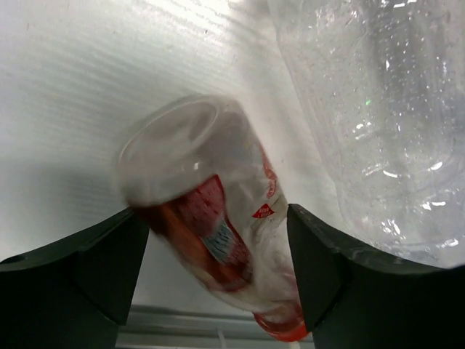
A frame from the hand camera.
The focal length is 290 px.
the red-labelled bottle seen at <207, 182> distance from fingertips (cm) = 3.1
